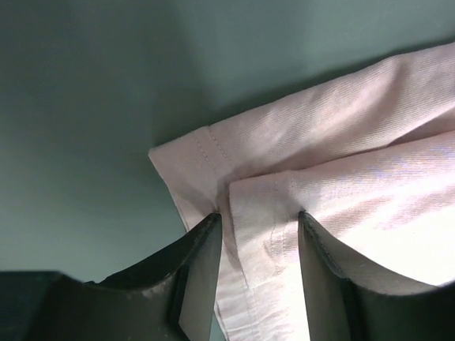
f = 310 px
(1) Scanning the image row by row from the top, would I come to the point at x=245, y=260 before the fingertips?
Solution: no
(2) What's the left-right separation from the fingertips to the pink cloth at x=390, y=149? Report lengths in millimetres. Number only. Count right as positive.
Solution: 59
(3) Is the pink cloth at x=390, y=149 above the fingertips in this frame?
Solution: yes
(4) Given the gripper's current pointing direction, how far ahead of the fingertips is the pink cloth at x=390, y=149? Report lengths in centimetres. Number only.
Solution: 2.0
